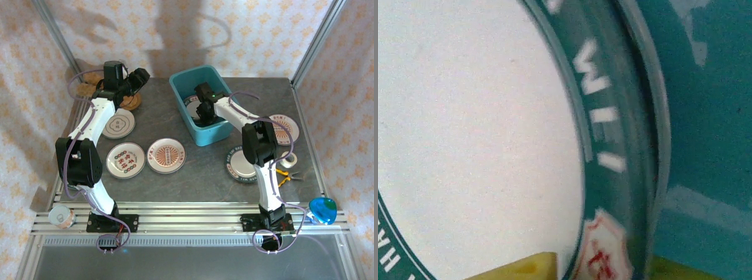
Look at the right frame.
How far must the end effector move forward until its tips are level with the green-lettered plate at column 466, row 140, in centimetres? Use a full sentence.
The remaining forward travel before the fingers are even with the green-lettered plate at column 466, row 140 is 4.4 cm.
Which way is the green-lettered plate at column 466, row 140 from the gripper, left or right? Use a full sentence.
The side of the gripper that the green-lettered plate at column 466, row 140 is on is the left.
